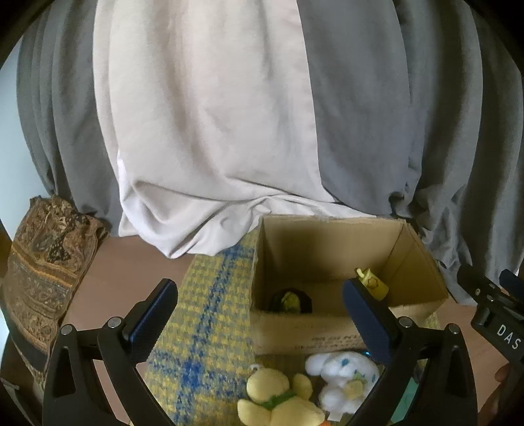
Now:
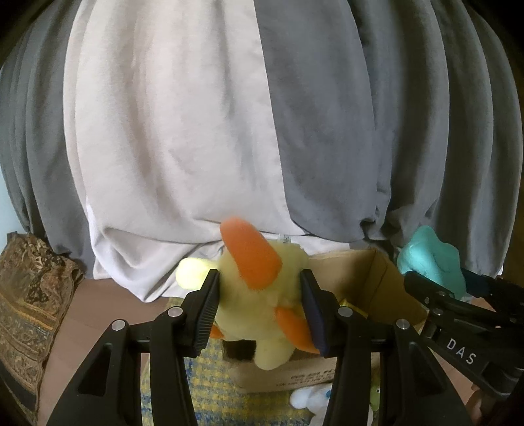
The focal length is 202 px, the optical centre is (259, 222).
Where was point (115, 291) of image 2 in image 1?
[139, 248]
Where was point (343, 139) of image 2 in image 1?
[378, 110]
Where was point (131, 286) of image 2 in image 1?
[158, 241]
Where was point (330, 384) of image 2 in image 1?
[346, 353]
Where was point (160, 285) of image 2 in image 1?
[187, 241]
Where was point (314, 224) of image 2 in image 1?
[344, 194]
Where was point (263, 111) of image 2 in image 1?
[300, 78]
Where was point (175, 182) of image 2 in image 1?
[210, 140]
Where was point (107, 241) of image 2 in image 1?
[137, 196]
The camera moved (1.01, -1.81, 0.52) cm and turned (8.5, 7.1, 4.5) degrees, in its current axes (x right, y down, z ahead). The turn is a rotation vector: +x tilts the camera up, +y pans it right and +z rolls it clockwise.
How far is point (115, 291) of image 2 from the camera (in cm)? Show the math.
Same point in image 1: (139, 248)
Lens distortion: too large to triangulate
Depth ≈ 39.0 cm
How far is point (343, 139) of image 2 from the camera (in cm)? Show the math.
Same point in image 1: (378, 110)
Lens distortion: too large to triangulate
Depth ≈ 29.1 cm
